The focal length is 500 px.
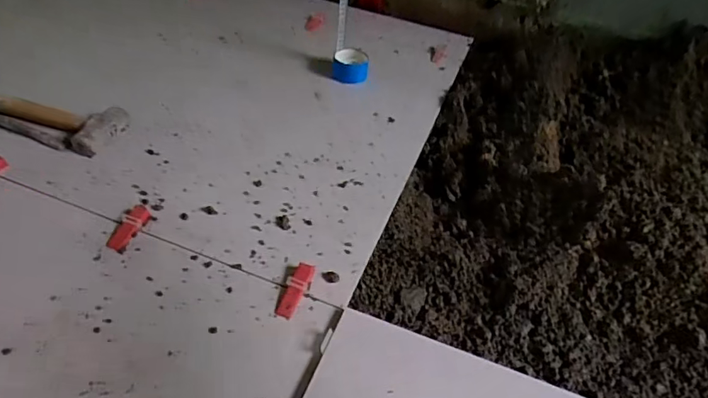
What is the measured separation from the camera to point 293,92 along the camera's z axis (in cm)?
100.6

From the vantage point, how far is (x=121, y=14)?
1273mm

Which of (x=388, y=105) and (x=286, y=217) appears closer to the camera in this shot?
(x=286, y=217)

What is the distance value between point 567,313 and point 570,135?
43.0cm

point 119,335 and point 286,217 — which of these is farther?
point 286,217

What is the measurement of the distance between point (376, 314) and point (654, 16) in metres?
0.921

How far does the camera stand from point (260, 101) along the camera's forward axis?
3.221 ft

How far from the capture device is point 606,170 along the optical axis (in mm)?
943

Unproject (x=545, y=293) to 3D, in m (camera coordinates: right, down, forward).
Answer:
(0.265, 0.131, 0.693)

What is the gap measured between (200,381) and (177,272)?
0.163 meters

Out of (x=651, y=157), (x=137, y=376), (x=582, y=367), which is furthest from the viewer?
(x=651, y=157)

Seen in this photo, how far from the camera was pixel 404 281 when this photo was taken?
2.307 feet

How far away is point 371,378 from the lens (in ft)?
1.905

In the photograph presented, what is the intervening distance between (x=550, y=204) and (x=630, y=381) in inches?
11.02

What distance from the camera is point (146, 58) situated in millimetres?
1070

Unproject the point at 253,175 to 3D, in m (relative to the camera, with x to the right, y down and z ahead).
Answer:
(-0.166, -0.039, 0.830)

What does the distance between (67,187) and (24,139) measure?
0.145 metres

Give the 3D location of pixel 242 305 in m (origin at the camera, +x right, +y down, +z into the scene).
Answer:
(-0.145, 0.138, 0.652)

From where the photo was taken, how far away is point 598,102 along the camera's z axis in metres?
1.110

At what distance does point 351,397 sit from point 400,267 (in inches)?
8.36

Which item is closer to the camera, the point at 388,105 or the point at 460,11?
the point at 388,105

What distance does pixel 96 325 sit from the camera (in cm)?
61.1

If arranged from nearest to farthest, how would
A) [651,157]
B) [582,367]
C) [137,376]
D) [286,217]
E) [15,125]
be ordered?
[137,376]
[582,367]
[286,217]
[15,125]
[651,157]
